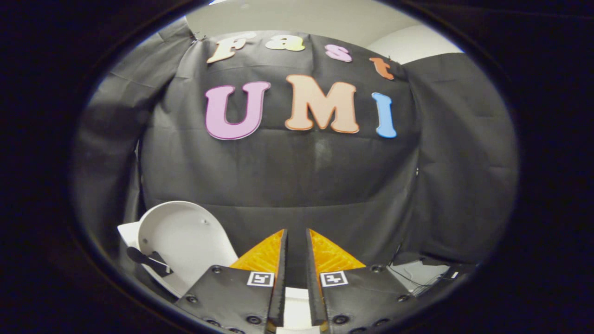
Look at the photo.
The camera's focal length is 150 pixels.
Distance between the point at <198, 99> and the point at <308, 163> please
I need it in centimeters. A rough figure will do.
It's about 64 centimeters.

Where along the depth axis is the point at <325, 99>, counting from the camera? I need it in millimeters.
Roughly 587 millimeters from the viewpoint.

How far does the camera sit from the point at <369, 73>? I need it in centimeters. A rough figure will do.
Roughly 64 centimeters from the viewpoint.

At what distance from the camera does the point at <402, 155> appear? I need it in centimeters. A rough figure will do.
That's 72 centimeters.

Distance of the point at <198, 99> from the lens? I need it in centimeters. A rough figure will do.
Estimated at 52 centimeters.

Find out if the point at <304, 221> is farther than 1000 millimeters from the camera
No

